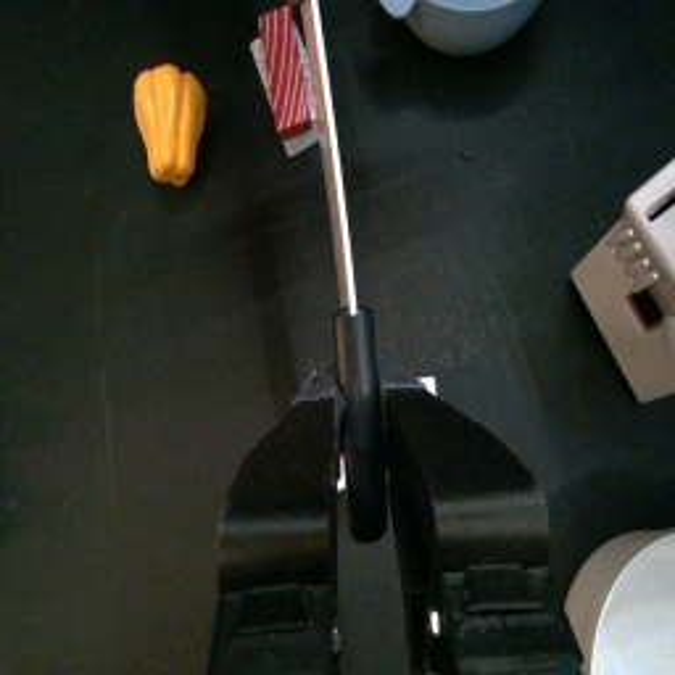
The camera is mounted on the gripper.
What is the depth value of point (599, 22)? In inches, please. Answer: The z-distance from the camera to point (599, 22) is 12.3 inches.
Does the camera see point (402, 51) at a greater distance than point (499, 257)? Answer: yes
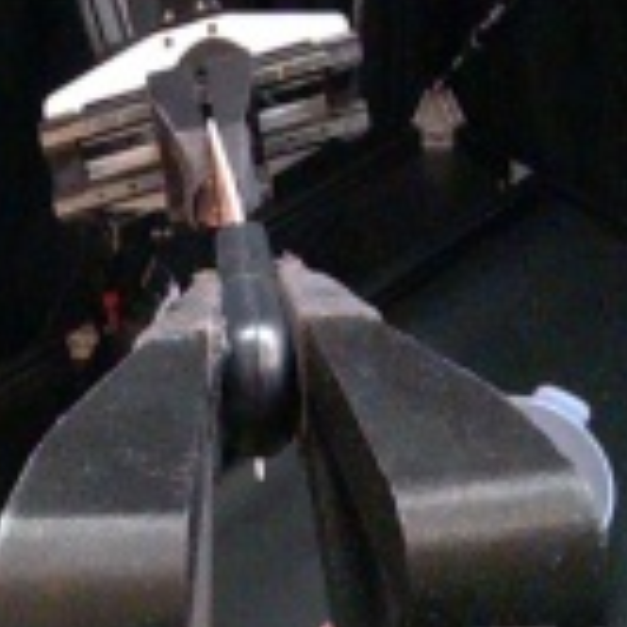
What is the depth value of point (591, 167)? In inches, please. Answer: The z-distance from the camera to point (591, 167) is 34.4 inches.
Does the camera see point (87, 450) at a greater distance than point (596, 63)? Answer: no
